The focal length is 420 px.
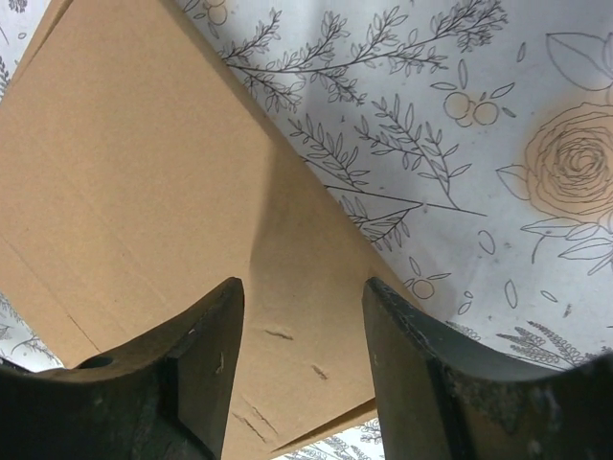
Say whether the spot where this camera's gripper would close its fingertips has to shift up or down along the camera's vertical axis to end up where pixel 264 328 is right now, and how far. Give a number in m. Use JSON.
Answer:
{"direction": "down", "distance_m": 0.021}

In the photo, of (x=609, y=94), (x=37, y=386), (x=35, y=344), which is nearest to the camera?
(x=37, y=386)

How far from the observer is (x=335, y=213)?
0.154 meters

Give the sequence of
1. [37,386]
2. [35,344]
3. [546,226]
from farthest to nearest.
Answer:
1. [35,344]
2. [546,226]
3. [37,386]

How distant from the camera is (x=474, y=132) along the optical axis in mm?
152

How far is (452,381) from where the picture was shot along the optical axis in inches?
2.36

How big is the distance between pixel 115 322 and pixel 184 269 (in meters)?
0.051

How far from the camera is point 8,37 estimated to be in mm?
208

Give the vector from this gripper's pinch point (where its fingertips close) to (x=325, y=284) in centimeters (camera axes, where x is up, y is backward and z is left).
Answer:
(-0.1, -1.0, -0.9)

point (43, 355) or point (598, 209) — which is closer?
point (598, 209)

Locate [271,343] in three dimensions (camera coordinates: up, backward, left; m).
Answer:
(-0.048, -0.173, 0.015)

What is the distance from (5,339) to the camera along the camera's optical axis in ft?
1.012

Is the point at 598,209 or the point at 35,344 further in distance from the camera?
the point at 35,344

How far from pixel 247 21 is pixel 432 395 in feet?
0.504

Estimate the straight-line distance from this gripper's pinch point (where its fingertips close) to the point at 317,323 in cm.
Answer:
2.4

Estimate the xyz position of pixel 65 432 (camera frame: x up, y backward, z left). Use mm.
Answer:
(-23, -46, 27)

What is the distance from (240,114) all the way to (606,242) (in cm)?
14.1

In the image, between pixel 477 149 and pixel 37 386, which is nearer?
pixel 37 386

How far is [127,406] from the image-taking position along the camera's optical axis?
0.055m

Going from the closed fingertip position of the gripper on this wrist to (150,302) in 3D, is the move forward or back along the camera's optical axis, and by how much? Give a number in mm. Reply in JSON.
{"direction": "forward", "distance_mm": 35}

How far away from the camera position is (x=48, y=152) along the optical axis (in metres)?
0.175

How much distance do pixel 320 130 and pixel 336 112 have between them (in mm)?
10

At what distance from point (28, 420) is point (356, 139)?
146mm

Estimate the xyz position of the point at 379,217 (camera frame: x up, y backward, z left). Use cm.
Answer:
(0.5, -17.6, -3.1)

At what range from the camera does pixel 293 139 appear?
0.578ft

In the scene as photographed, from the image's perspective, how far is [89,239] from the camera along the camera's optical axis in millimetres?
183

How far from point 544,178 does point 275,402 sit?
142 mm
